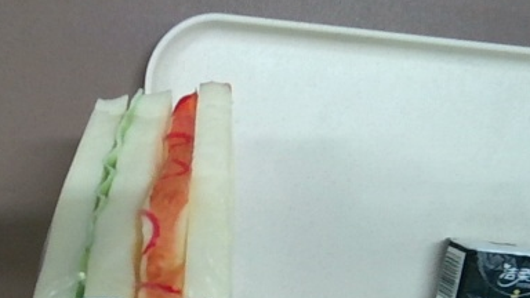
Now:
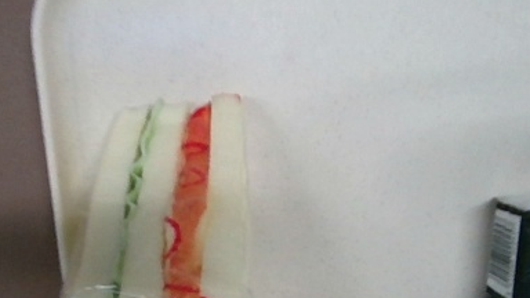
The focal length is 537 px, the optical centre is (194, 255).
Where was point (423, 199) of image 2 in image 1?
[399, 232]
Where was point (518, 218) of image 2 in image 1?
[463, 254]
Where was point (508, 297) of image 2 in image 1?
out of view
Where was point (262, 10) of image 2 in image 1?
[309, 82]
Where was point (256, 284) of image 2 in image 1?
[273, 279]
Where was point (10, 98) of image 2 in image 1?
hidden
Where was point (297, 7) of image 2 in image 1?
[333, 84]
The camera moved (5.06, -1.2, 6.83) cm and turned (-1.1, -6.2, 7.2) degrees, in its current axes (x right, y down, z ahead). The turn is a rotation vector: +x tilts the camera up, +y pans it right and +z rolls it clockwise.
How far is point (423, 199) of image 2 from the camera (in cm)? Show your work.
Match in image 1: (399, 232)
Lens distortion: small
With the camera's turn undone = (399, 232) rotated by (1.1, 6.2, -7.2) degrees = (463, 190)
Parallax in x = 463 - 423 = 40 px
Pixels from centre = 463 - 194 = 269 px
Depth = (focal length * move right - pixels from centre * move ahead) / parallax = (537 * 5.06 - 269 * 6.83) / 40 = (2717.22 - 1837.27) / 40 = 879.95 / 40 = 22.0 cm
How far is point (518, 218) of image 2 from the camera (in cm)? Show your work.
Match in image 1: (463, 254)
Lens distortion: small
With the camera's turn undone = (463, 254) rotated by (1.1, 6.2, -7.2) degrees = (537, 204)
Parallax in x = 537 - 518 = 19 px
Pixels from centre = 537 - 194 = 343 px
Depth = (focal length * move right - pixels from centre * move ahead) / parallax = (537 * 5.06 - 343 * 6.83) / 19 = (2717.22 - 2342.69) / 19 = 374.53 / 19 = 19.7 cm
